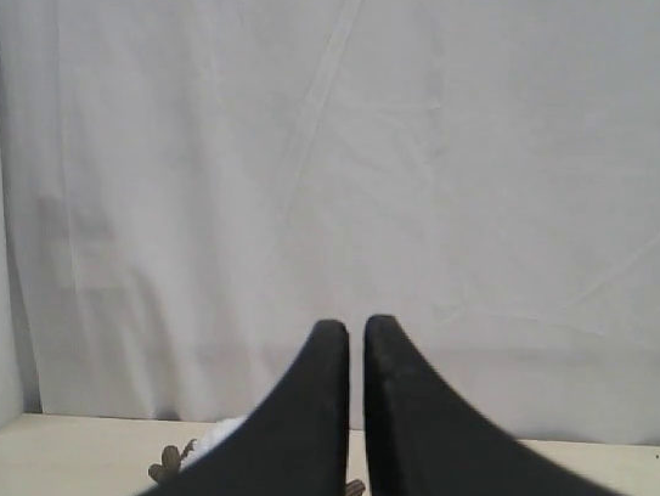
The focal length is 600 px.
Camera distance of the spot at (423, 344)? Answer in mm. 814
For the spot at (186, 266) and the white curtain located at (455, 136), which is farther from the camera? spot at (186, 266)
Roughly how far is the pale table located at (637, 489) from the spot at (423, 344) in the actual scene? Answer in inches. 11.4
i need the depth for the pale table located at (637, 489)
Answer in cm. 69.6
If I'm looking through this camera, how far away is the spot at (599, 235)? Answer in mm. 726
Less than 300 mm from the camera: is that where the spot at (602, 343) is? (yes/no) no
